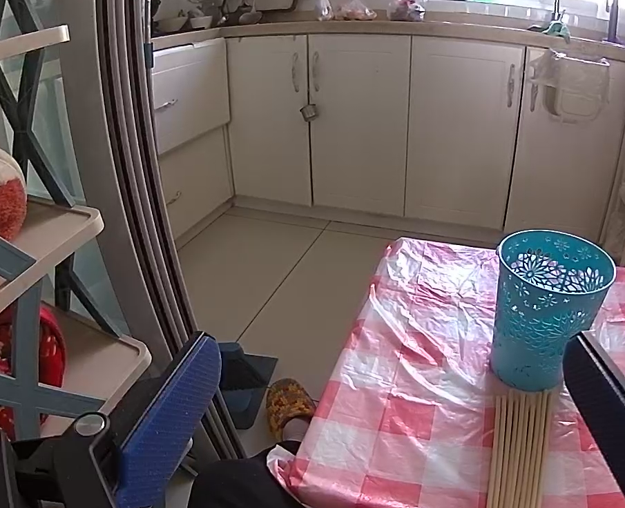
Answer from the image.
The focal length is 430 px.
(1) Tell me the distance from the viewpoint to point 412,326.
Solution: 55.2cm
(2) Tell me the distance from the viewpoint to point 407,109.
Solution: 133.2cm
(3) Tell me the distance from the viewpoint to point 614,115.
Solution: 103.4cm
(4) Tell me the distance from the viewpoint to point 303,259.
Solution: 149.5cm
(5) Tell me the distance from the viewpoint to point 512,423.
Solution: 39.6cm
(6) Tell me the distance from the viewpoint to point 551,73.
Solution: 99.3cm
